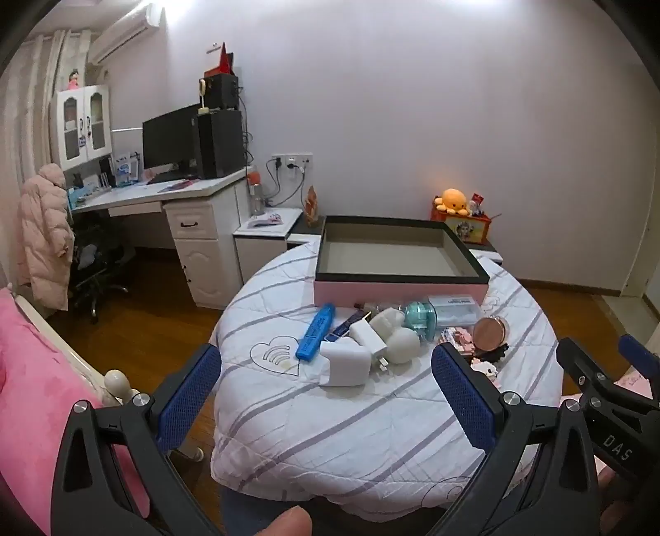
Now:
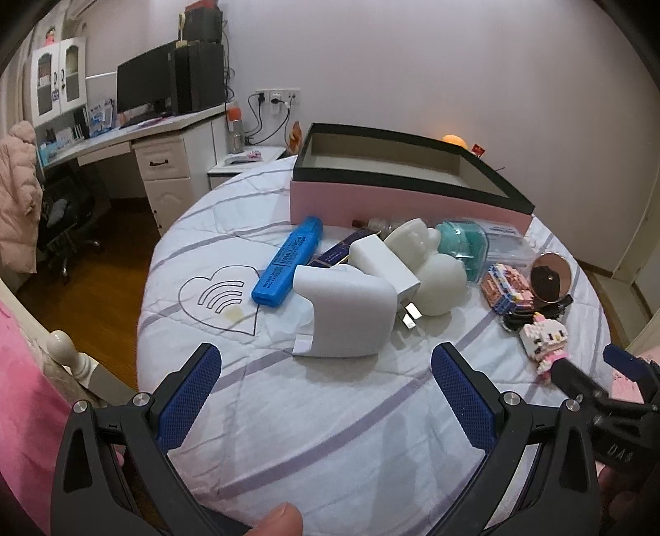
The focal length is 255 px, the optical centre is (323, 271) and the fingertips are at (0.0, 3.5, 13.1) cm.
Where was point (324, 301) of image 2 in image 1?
[334, 358]
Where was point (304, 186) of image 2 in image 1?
[323, 284]
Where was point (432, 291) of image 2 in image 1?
[395, 351]
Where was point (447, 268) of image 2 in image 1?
[405, 337]
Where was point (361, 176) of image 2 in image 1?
[360, 277]
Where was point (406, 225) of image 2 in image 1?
[381, 313]
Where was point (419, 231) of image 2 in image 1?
[389, 317]
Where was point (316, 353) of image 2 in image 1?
[331, 384]
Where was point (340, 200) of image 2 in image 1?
[346, 292]
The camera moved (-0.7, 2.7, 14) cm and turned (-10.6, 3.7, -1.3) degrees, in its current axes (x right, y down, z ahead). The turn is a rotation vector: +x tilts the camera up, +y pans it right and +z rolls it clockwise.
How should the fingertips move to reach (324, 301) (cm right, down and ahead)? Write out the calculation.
Same point in image 1: (334, 358)
Lens distortion: small
Corrected for the turn = (334, 358) rotated by (10.6, -3.7, 1.3) degrees = (316, 308)
Disparity in x = 316 - 324 = -8 px, too small to triangulate
Depth by eye ≈ 12.0 cm
Right of the camera = (x - centre x) · depth / focal length = (324 - 323) · 12.0 / 255 = 0.0 cm
Down from the camera = (y - centre y) · depth / focal length = (301 - 271) · 12.0 / 255 = 1.4 cm
From the fingertips = (right, down, depth) - fingertips = (0.0, 1.4, 12.0) - (0.0, 3.5, 13.1) = (0.0, -2.1, -1.1) cm
Between the fingers? no
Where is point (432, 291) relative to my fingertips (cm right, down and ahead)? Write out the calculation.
Same point in image 1: (395, 351)
Lens distortion: small
Corrected for the turn = (395, 351) rotated by (10.6, -3.7, 1.3) degrees = (374, 302)
Disparity in x = 374 - 432 = -58 px
Pixels from centre = 374 - 323 = 51 px
Depth = (focal length · move right - pixels from centre · move ahead) / disparity = (255 · (-0.7) - 51 · 14) / (-58) = (-178.5 - 714) / (-58) = -892.5 / (-58) = 15.4 cm
Right of the camera ≈ 7.0 cm
Down from the camera ≈ 1.3 cm
From the fingertips = (right, down, depth) - fingertips = (7.0, 1.3, 15.4) - (0.0, 3.5, 13.1) = (7.0, -2.2, 2.3) cm
Between the fingers? no
